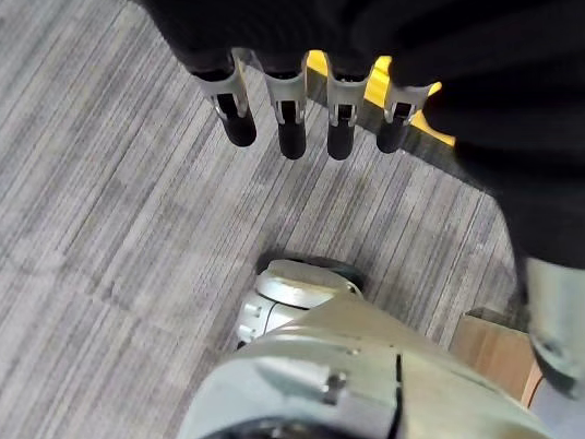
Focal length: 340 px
Query: Please compare point column 432, row 432 and point column 262, row 139 and say which is nearer to the camera.
Result: point column 432, row 432
Query: Hey, which is nearer the camera, point column 528, row 123 or point column 264, row 39?
Result: point column 528, row 123
Query: What's nearer the camera in this picture, point column 54, row 225 or point column 175, row 0?
Result: point column 175, row 0
Query: Does point column 485, row 280 sit beyond the 80 cm mark from the camera? Return a boolean.
Result: false
